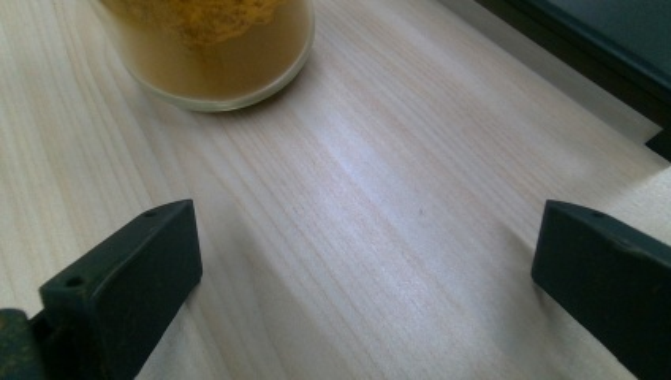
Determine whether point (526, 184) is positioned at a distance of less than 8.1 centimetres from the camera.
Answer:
no
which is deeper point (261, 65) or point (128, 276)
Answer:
point (261, 65)
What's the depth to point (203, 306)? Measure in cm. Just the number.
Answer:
10.4
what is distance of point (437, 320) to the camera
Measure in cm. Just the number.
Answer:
10.3
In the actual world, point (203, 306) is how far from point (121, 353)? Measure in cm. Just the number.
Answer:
4.4
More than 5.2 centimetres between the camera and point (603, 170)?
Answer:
yes
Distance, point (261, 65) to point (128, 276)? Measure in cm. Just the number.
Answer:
8.5
